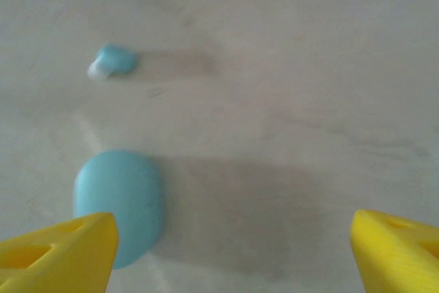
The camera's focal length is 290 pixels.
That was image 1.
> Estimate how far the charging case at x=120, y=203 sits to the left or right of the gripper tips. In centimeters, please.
Left by 5.8 cm
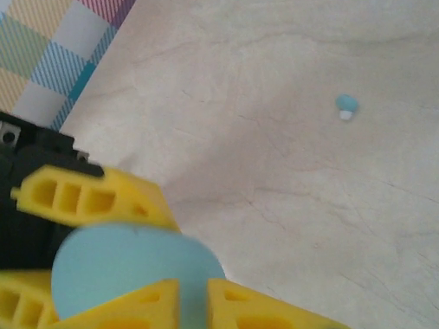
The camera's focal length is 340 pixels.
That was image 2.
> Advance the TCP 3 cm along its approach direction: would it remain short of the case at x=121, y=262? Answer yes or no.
No
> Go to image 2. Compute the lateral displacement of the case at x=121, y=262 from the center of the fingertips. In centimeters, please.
Left by 2.2 cm
